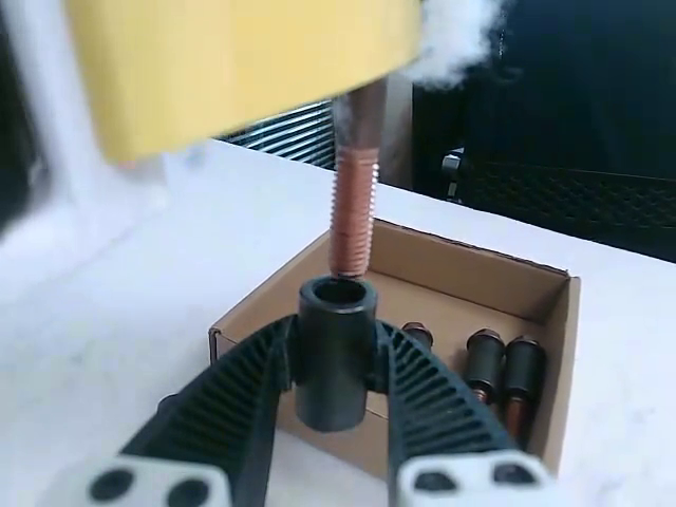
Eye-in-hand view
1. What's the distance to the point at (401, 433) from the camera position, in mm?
Estimated at 87 millimetres.
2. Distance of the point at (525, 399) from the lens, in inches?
It's about 9.0 inches away.
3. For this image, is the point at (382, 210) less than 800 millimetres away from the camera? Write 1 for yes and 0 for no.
1
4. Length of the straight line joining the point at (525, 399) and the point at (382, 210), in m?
0.228 metres
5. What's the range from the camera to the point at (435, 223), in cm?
40.7 centimetres, roughly.
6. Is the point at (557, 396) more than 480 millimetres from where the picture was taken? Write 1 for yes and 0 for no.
0
